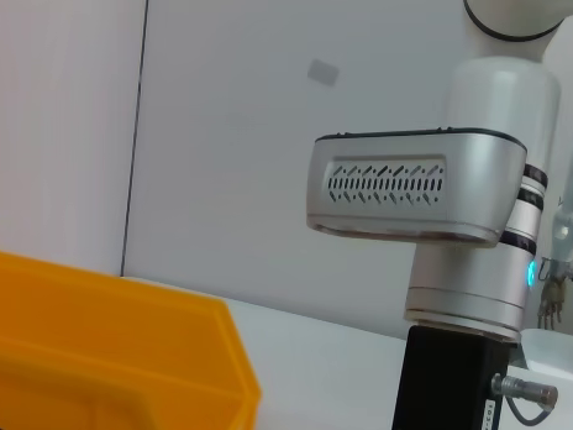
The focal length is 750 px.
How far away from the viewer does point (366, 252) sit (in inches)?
31.21

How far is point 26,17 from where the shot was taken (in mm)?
600

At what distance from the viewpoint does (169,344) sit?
0.50m

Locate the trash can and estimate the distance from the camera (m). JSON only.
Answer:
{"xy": [59, 342], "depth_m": 0.513}

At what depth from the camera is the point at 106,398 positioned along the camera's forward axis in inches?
14.60

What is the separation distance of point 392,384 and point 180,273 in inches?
11.22

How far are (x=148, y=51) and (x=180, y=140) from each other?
100mm

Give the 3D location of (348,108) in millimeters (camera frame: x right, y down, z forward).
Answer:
(63, -108, 767)

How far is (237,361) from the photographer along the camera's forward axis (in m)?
0.49

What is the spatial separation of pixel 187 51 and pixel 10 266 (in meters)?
0.36

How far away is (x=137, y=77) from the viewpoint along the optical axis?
2.661ft

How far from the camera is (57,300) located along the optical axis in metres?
0.51

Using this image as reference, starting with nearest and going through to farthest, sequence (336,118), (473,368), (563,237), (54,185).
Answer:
(473,368) < (54,185) < (336,118) < (563,237)

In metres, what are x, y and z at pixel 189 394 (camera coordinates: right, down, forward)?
(-0.065, 0.121, 0.500)

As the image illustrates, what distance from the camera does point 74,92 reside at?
2.270ft

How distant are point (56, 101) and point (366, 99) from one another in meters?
0.30

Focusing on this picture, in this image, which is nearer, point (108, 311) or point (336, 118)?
point (108, 311)

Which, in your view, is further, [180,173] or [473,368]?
[180,173]
